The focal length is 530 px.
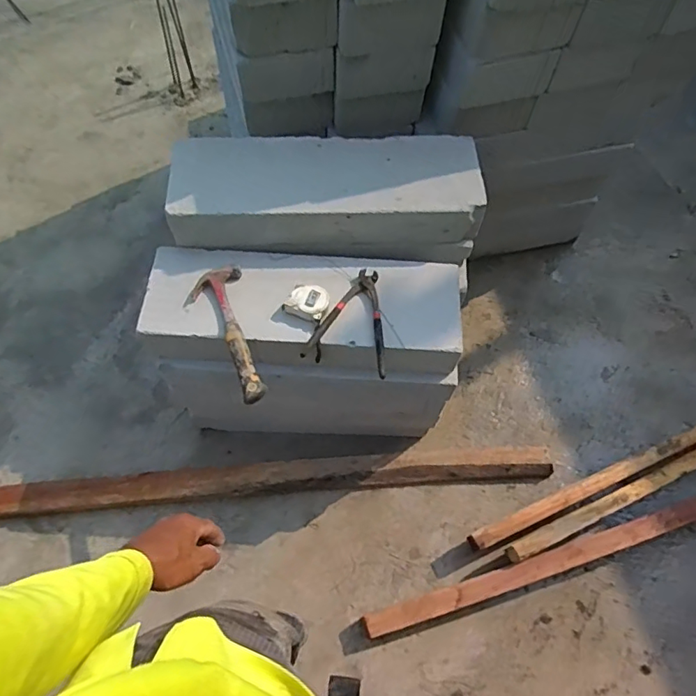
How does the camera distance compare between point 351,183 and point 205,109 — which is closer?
point 351,183

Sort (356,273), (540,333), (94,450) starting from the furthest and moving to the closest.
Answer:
(540,333) > (94,450) > (356,273)

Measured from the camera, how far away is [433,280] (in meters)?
1.04

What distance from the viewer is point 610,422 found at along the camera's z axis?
1.49m

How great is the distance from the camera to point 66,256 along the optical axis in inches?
66.68

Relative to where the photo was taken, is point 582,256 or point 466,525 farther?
point 582,256

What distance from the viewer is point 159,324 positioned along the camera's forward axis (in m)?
1.00

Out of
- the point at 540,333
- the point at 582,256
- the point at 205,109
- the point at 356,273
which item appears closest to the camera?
the point at 356,273

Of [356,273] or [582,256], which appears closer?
[356,273]

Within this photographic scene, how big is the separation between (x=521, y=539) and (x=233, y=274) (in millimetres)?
874

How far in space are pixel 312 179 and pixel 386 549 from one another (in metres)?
0.88

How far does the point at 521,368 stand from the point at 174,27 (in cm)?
176.0

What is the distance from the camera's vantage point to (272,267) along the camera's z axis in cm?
105.0

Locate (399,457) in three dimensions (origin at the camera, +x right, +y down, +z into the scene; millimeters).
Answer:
(135, 283, 1371)

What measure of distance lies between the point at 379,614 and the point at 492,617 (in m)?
0.27

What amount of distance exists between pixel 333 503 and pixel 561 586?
0.58 meters

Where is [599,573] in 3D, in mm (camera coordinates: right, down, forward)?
(608, 545, 1278)

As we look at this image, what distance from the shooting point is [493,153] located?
1.31 meters

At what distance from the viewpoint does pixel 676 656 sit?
3.903ft

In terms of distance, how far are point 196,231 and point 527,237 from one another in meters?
1.11

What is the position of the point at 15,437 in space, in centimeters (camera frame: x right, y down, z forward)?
(-89.8, 24.2, 142.9)

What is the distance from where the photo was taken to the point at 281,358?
3.458 ft

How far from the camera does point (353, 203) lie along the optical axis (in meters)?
1.03
